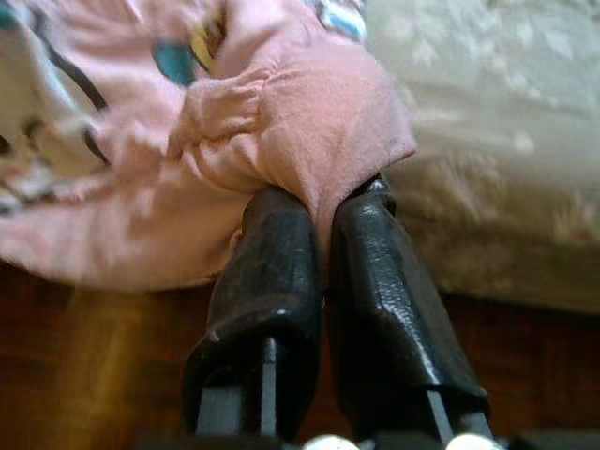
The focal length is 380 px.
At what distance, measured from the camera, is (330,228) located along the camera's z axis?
0.068 m

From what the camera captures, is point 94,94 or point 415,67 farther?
point 415,67

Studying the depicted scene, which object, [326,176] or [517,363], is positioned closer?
[326,176]

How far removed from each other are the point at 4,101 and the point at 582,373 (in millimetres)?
1155

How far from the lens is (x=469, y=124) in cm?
40.7

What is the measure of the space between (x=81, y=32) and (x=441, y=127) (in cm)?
35.9

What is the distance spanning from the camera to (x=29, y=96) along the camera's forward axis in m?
0.320

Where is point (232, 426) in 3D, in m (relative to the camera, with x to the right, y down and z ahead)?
(-0.011, 0.035, 0.064)

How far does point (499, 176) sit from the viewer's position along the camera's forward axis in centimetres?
40.6

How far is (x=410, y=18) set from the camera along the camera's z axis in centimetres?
43.5

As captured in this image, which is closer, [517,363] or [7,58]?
[7,58]

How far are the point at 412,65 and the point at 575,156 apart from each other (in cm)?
21.7

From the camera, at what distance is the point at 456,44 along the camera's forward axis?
0.437 m

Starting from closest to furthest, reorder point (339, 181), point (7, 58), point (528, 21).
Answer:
1. point (339, 181)
2. point (7, 58)
3. point (528, 21)

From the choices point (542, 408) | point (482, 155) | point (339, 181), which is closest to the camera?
point (339, 181)

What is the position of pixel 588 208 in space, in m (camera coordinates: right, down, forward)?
(0.335, -0.015, 0.425)

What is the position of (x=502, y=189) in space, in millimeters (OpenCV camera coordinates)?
(226, -35, 409)

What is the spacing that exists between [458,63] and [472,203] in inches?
6.49

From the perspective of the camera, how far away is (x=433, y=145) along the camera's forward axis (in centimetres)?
39.5

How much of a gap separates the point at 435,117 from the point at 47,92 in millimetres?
372

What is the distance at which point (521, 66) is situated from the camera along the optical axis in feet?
1.465

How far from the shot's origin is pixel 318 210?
7.0 centimetres

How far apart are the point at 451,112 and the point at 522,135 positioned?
8.9 cm
